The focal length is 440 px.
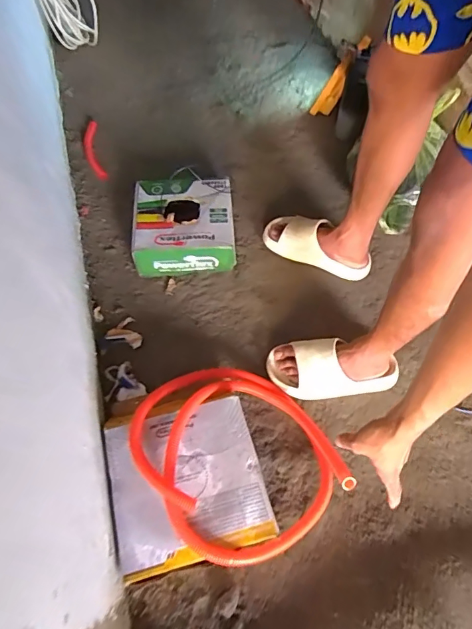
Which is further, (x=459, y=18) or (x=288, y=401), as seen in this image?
(x=288, y=401)

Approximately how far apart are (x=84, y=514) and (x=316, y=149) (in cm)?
106.2

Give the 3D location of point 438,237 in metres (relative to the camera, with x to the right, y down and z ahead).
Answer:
(0.247, -0.094, 0.530)

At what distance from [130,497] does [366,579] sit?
0.409 m

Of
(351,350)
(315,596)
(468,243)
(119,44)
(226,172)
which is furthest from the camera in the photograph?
(119,44)

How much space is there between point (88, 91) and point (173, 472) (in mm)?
1172

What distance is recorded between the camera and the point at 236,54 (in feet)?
4.594

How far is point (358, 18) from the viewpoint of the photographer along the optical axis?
4.285 feet

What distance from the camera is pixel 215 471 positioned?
0.745 metres

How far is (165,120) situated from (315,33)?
56.9cm

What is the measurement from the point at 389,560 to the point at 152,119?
1243 mm

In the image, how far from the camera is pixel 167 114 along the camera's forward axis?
4.291 ft

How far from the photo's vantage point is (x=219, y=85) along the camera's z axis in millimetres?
1360

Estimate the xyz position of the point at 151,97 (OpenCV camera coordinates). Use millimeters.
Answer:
(-259, -663, 1329)

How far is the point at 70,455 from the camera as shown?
0.627 m

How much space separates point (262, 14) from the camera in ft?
4.694

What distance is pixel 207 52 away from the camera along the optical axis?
4.567 feet

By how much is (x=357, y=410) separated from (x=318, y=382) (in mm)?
108

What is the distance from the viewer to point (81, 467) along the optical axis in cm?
65.5

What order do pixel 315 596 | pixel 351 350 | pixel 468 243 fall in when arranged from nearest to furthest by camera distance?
pixel 468 243, pixel 315 596, pixel 351 350

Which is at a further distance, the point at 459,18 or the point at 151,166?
the point at 151,166

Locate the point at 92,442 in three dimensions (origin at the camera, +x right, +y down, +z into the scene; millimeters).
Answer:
(-240, 215, 731)

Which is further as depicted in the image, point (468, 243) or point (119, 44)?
point (119, 44)
